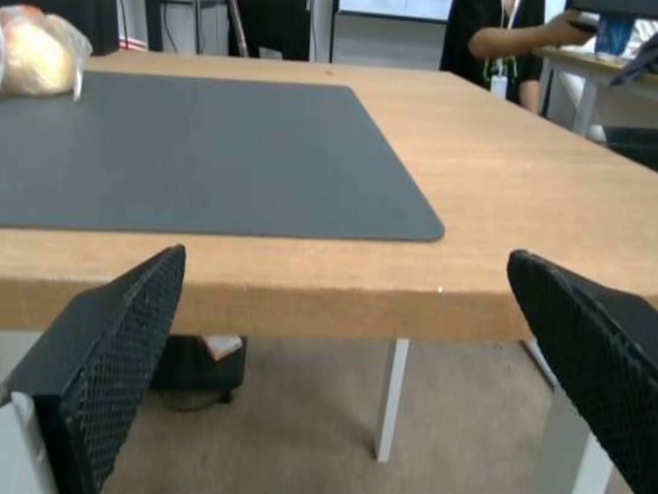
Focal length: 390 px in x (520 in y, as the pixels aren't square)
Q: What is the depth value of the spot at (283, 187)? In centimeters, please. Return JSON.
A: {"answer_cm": 26.1}
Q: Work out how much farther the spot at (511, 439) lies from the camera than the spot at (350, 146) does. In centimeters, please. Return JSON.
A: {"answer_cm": 76.8}
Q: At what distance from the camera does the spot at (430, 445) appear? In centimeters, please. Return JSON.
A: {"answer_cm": 107.7}
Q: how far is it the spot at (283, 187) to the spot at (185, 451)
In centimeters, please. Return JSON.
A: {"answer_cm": 92.3}
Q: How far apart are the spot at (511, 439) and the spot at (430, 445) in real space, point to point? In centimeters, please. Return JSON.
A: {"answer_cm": 23.8}
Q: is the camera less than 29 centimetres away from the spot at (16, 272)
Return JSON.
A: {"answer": true}
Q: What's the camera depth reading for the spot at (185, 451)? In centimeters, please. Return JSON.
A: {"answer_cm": 100.3}
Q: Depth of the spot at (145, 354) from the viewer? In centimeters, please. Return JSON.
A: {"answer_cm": 8.9}
